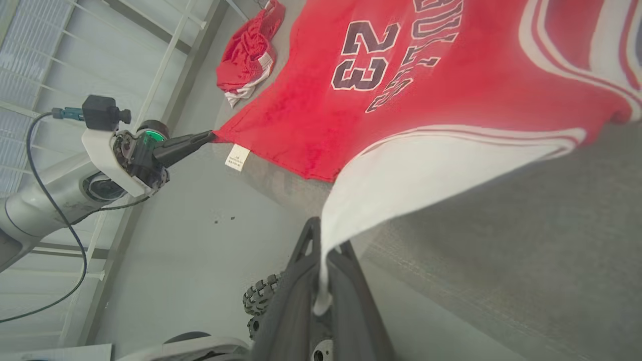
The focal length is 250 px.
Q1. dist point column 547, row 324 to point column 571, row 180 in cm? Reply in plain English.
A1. Approximately 9.4 centimeters.

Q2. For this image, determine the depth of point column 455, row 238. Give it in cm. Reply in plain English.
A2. The depth is 19.6 centimeters.

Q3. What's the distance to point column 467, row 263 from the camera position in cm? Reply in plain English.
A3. 18.8 centimeters.

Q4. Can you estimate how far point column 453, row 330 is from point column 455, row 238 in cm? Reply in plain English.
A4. Around 7.0 centimeters, point to point.

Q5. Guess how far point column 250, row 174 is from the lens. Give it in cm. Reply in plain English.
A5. Its depth is about 43.5 centimeters.

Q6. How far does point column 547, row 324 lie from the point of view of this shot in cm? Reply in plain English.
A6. 15.1 centimeters or so.

